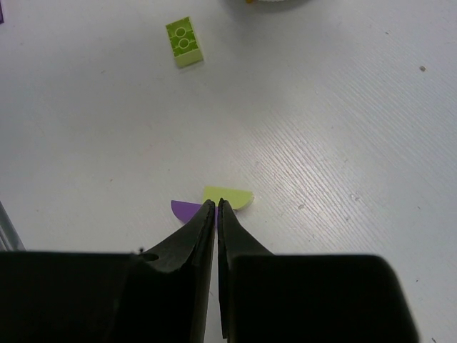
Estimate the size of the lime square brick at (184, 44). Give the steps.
Actual size ≈ 5.3 cm
Opposite edges: (176, 21), (191, 64)
Size in pixels = √((191 − 176)² + (64 − 21)²) = 46 px
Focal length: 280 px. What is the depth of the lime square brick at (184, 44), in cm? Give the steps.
Depth = focal length × actual size ÷ size in pixels = 280 × 5.3 ÷ 46 = 32.3 cm
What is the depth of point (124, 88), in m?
0.350
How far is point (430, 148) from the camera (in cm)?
27.8
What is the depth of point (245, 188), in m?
0.302
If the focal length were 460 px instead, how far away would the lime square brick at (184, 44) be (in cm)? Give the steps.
Depth = focal length × actual size ÷ size in pixels = 460 × 5.3 ÷ 46 = 53.0 cm
